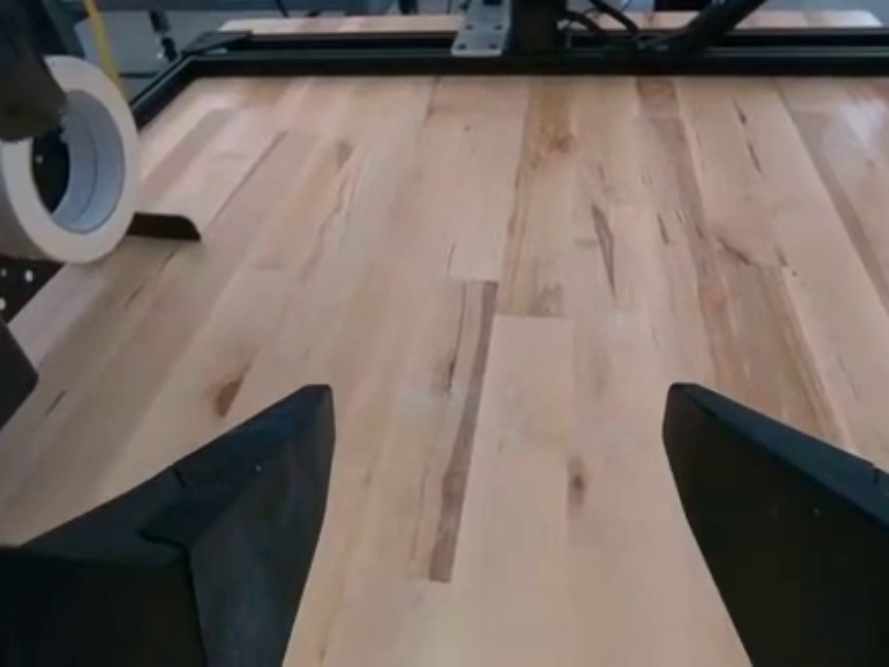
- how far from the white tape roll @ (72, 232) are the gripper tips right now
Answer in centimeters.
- 35.0 centimetres
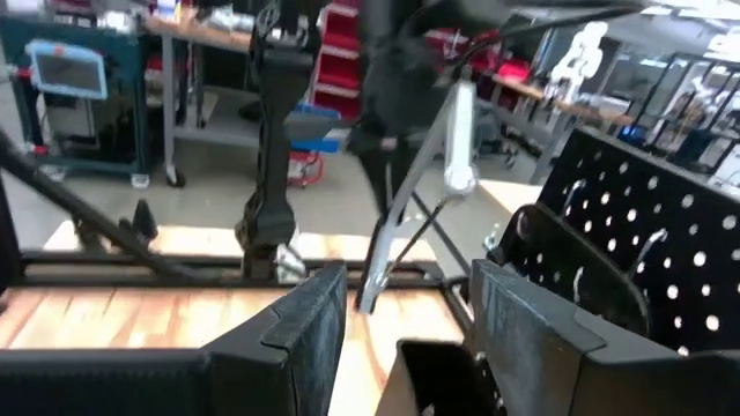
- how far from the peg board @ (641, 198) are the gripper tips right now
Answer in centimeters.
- 23.6 centimetres
